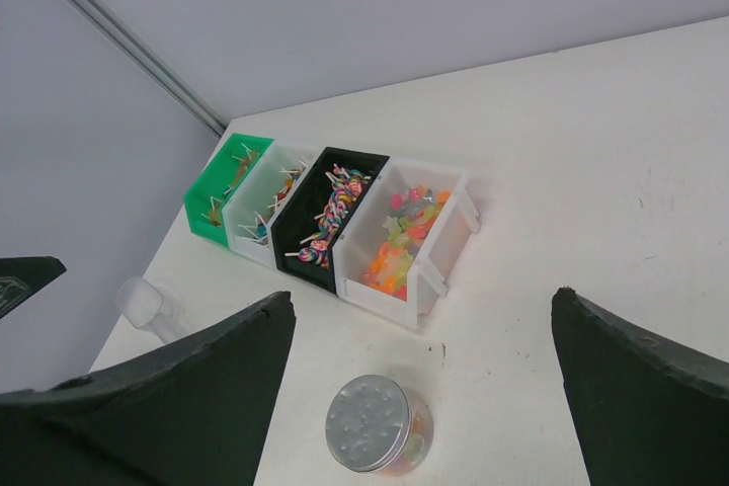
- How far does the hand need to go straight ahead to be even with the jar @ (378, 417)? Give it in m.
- 0.050 m
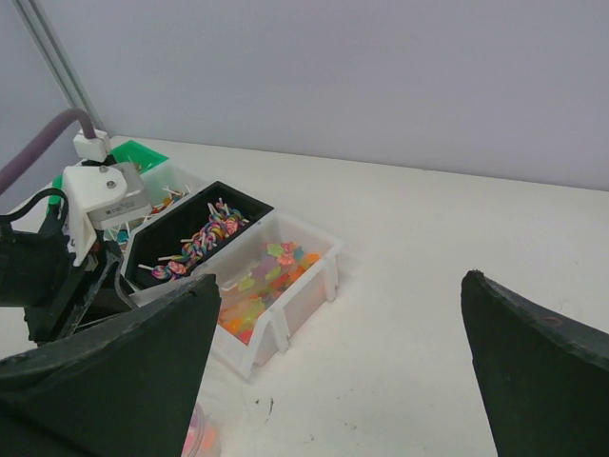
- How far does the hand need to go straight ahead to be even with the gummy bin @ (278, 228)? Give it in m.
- 0.271 m
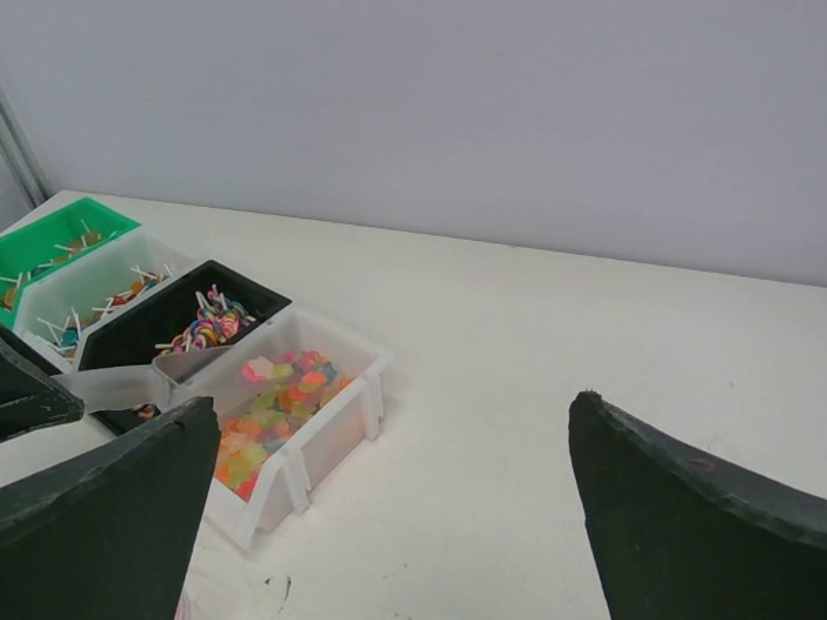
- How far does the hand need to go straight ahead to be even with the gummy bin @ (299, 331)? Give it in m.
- 0.268 m
